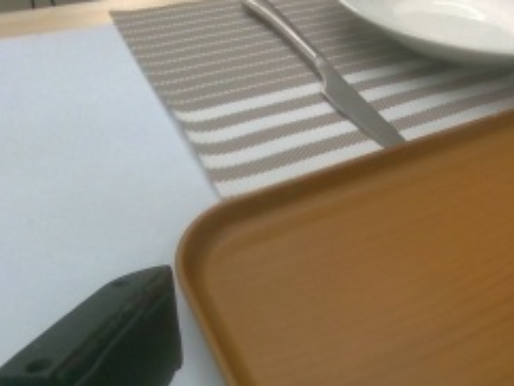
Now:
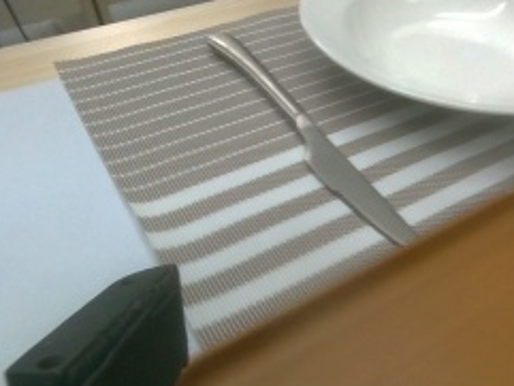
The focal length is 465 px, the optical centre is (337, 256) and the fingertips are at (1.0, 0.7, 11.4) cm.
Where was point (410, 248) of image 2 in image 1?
[397, 149]
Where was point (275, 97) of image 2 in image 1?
[298, 45]
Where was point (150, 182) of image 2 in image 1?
[189, 99]
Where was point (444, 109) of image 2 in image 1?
[443, 61]
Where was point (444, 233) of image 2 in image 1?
[434, 142]
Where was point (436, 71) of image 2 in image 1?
[439, 31]
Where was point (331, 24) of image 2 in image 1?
out of view
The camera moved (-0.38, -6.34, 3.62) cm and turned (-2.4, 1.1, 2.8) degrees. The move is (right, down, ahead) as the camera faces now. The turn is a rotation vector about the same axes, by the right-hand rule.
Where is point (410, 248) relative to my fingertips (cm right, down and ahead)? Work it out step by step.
Match in image 1: (397, 149)
Lens distortion: small
With the camera's turn undone = (397, 149) rotated by (2.4, -1.1, -2.8) degrees = (383, 126)
Shift in y = 126 - 248 = -122 px
Pixels from centre = 126 - 256 = -130 px
Depth = (focal length × move down - pixels from centre × move ahead) / shift = (465 × (-6.34) - (-130) × 3.62) / (-122) = (-2948.1 - (-470.6)) / (-122) = -2477.5 / (-122) = 20.3 cm
Right of the camera = (x - centre x) × depth / focal length = (410 - 337) × 20.3 / 465 = 3.2 cm
Down from the camera = (y - centre y) × depth / focal length = (248 - 256) × 20.3 / 465 = -0.3 cm
From the fingertips = (right, down, depth) - fingertips = (3.2, -0.3, 20.3) - (1.0, 0.7, 11.4) = (2.2, -1.0, 8.9) cm
Between the fingers? no
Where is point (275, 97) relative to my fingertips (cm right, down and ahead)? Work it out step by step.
Match in image 1: (298, 45)
Lens distortion: small
With the camera's turn undone = (298, 45) rotated by (2.4, -1.1, -2.8) degrees = (277, 23)
Shift in y = 23 - 97 = -74 px
Pixels from centre = 23 - 256 = -233 px
Depth = (focal length × move down - pixels from centre × move ahead) / shift = (465 × (-6.34) - (-233) × 3.62) / (-74) = (-2948.1 - (-843.46)) / (-74) = -2104.64 / (-74) = 28.4 cm
Right of the camera = (x - centre x) × depth / focal length = (275 - 337) × 28.4 / 465 = -3.8 cm
Down from the camera = (y - centre y) × depth / focal length = (97 - 256) × 28.4 / 465 = -9.7 cm
From the fingertips = (right, down, depth) - fingertips = (-3.8, -9.7, 28.4) - (1.0, 0.7, 11.4) = (-4.8, -10.4, 17.0) cm
Between the fingers? no
